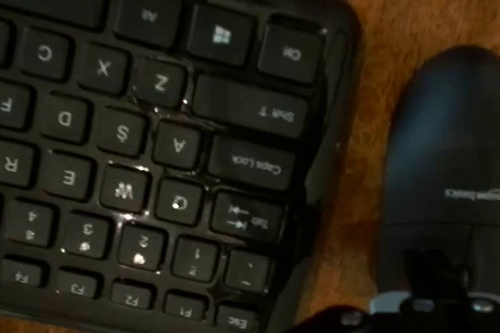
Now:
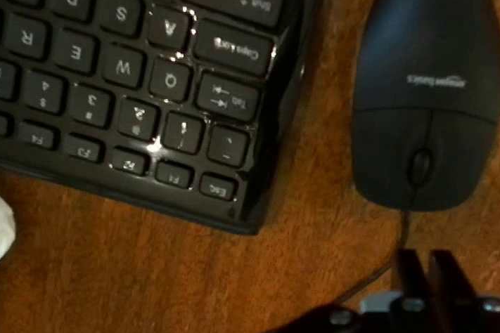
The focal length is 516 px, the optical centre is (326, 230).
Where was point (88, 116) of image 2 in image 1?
[83, 247]
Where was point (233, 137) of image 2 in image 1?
[255, 261]
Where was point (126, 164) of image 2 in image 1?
[128, 299]
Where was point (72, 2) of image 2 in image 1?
[65, 123]
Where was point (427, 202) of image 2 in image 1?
hidden
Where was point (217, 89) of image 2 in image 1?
[235, 209]
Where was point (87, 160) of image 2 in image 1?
[82, 297]
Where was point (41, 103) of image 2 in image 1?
[27, 236]
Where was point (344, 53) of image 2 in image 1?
[371, 156]
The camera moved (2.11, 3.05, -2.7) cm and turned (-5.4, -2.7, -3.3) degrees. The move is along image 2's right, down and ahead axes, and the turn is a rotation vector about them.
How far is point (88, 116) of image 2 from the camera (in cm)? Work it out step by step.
Same point in image 1: (83, 247)
Lens distortion: small
Corrected for the turn = (83, 247) rotated by (5.4, 2.7, 3.3) degrees = (112, 185)
Shift in y = 185 − 116 = 69 px
Pixels from centre = 185 − 230 = -45 px
Depth = (focal length × move down − pixels from centre × move ahead) / shift = (516 × 3.05 − (-45) × (-2.7)) / 69 = (1573.8 − 121.5) / 69 = 1452.3 / 69 = 21.0 cm
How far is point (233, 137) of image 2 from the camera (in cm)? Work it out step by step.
Same point in image 1: (255, 261)
Lens distortion: small
Corrected for the turn = (255, 261) rotated by (5.4, 2.7, 3.3) degrees = (279, 209)
Shift in y = 209 − 137 = 72 px
Pixels from centre = 209 − 230 = -21 px
Depth = (focal length × move down − pixels from centre × move ahead) / shift = (516 × 3.05 − (-21) × (-2.7)) / 72 = (1573.8 − 56.7) / 72 = 1517.1 / 72 = 21.1 cm
